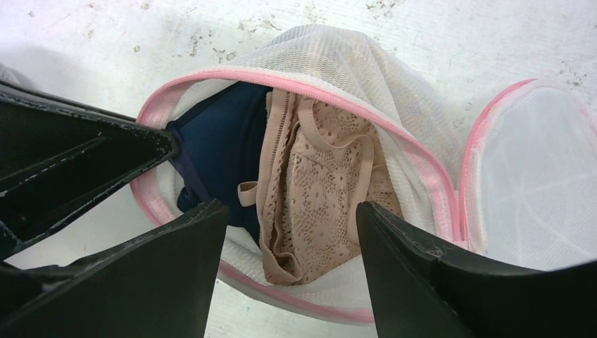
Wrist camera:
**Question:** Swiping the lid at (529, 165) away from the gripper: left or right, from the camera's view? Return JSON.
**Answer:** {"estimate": "right"}

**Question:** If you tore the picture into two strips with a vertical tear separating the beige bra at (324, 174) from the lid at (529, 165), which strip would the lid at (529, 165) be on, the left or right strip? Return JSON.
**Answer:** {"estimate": "right"}

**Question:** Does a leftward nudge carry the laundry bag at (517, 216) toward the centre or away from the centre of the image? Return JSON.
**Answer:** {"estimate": "toward the centre"}

